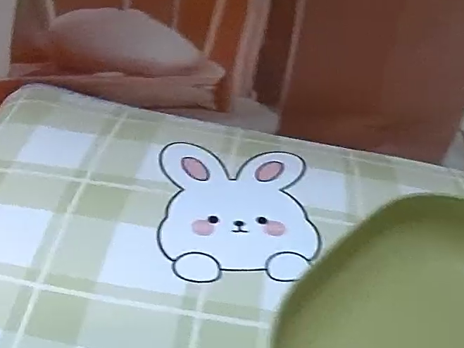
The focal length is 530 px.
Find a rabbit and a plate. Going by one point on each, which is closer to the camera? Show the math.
Rabbit: pixel (236, 215), depth: about 22.9 cm
Plate: pixel (450, 296), depth: about 19.8 cm
Comparison: 19.8 < 22.9
Closer: plate
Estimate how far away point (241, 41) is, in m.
0.263
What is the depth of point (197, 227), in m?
0.221
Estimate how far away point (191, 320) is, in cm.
19.0
